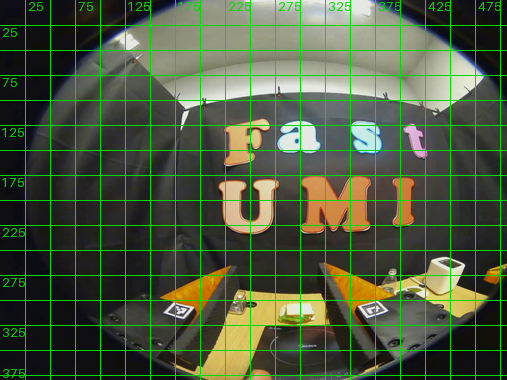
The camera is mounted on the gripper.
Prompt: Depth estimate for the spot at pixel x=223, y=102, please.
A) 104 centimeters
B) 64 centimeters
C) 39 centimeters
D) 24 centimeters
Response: A

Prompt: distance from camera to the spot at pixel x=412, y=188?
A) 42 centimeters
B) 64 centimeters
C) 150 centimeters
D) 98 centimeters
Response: B

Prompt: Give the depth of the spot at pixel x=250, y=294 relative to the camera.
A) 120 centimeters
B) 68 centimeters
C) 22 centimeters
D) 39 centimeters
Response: B

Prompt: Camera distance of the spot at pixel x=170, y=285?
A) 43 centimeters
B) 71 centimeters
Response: B

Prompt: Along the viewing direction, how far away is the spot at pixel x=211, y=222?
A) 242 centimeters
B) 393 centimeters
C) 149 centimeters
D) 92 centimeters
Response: D

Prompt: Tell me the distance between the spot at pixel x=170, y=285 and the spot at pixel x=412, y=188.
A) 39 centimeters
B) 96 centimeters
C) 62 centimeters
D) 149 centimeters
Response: D

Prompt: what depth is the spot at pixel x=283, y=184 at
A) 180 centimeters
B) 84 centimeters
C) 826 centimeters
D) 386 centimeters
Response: B

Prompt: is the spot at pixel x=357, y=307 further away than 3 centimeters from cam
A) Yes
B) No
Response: A

